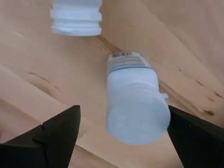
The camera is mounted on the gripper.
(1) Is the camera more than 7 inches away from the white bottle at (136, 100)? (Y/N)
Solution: N
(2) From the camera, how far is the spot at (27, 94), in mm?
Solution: approx. 176 millimeters
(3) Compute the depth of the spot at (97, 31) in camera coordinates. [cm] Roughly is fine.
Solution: approx. 12 centimeters
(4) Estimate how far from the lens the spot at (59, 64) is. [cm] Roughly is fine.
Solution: approx. 16 centimeters
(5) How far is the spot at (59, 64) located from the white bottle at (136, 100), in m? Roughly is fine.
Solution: approx. 0.11 meters
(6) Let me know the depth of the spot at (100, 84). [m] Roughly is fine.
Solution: approx. 0.17 meters
